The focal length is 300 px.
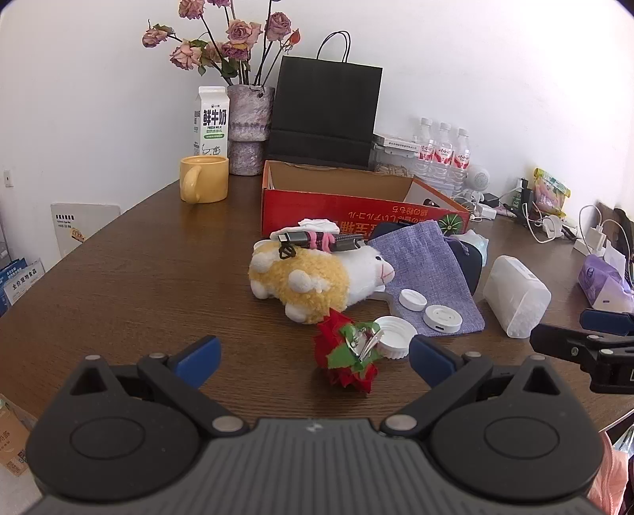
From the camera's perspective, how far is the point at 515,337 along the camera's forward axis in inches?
10.67

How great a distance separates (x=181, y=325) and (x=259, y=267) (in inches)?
3.52

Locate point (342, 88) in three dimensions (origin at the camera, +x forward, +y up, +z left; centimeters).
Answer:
(63.5, 43.3, -6.8)

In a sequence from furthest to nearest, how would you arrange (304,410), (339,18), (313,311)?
(339,18)
(313,311)
(304,410)

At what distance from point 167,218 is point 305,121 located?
42.7 centimetres

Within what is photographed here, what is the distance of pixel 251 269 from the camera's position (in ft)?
0.908

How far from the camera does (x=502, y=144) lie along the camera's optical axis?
0.770 m

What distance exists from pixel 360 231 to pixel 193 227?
0.251 m

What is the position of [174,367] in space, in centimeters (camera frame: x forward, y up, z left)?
(9.1, -3.6, 4.9)

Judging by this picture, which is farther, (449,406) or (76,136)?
(76,136)

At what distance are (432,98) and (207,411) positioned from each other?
922 millimetres

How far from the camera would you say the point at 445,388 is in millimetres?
72

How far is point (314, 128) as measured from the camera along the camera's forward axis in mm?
683

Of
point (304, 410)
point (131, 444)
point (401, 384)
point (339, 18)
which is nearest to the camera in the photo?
point (131, 444)

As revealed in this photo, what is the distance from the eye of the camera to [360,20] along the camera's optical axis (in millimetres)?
620

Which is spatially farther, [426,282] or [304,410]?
[426,282]

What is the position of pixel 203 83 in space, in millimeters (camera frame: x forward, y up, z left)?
(711, 536, 329)

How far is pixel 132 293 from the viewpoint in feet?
0.868

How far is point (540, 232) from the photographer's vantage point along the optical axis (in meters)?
0.726

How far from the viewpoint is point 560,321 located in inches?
12.14

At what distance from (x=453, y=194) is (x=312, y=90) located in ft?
1.656

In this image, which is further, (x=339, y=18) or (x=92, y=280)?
(x=339, y=18)

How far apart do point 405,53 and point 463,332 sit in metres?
0.790
